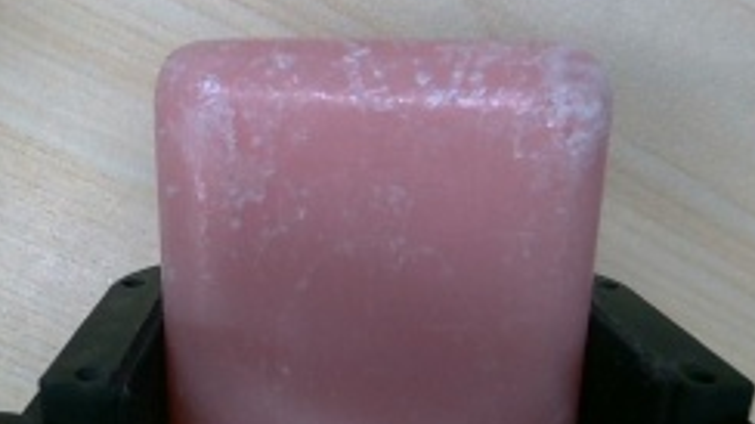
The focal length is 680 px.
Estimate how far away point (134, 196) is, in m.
0.138
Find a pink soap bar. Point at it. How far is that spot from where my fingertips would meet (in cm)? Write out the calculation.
Where the fingertips would meet: at (358, 311), depth ~ 11.2 cm
Pink soap bar: at (382, 168), depth ~ 6.5 cm
Forward = object depth - fingertip depth = 6.5 - 11.2 = -4.7 cm
Right of the fingertips ~ -0.1 cm
Down from the fingertips ~ -1.6 cm
Distance = sqrt(forward**2 + right**2 + down**2) = sqrt((-4.7)**2 + (-0.1)**2 + (-1.6)**2) = 5.0 cm
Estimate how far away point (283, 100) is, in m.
0.064
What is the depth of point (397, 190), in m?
0.065
